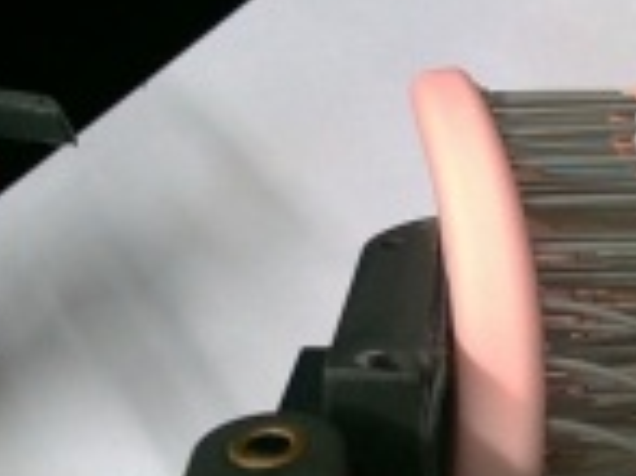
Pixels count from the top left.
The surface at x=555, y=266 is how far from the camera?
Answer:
9.3cm
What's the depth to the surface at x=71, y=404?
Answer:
51.3cm
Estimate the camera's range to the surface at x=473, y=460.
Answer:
7.9cm
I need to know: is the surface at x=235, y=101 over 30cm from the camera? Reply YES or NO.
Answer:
YES
